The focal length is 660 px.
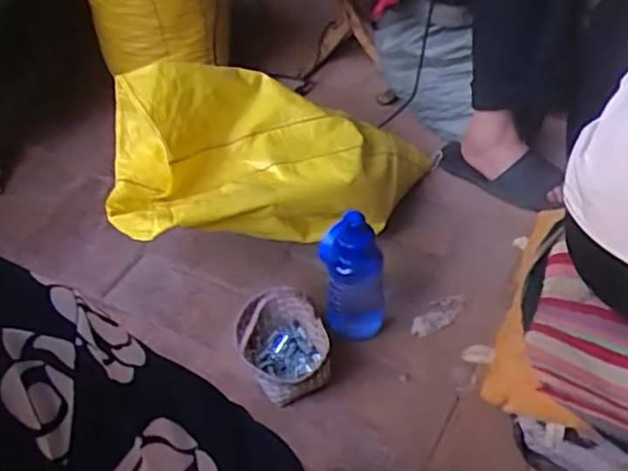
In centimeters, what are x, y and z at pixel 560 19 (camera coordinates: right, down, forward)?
(37.4, -32.7, 100.5)

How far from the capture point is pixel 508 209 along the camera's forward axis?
1116 mm

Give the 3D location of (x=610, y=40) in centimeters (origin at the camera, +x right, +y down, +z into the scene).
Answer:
(44.8, -29.5, 100.2)

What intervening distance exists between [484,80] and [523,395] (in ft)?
2.159

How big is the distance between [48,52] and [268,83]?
1.270ft

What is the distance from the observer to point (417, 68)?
1.224 m

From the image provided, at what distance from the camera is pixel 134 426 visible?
230 millimetres

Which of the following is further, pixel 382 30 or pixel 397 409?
pixel 382 30

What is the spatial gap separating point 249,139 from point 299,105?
0.310 feet

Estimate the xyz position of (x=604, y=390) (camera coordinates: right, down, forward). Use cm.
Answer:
(27.7, 14.8, 63.4)

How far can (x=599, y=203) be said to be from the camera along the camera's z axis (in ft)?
1.983

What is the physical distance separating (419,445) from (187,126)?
0.565 metres

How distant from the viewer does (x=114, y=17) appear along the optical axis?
113.8 centimetres

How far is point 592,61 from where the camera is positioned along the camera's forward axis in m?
1.051

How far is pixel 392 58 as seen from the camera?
1.284 metres

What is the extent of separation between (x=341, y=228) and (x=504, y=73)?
0.460 meters

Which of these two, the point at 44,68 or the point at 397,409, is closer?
the point at 397,409

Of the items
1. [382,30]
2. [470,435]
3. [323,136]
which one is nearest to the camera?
[470,435]

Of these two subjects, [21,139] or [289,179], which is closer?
[289,179]

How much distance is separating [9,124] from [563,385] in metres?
0.983

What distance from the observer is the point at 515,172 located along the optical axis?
1169 millimetres

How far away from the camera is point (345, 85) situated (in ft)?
4.537

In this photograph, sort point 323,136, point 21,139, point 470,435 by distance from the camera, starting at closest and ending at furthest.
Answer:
point 470,435, point 323,136, point 21,139
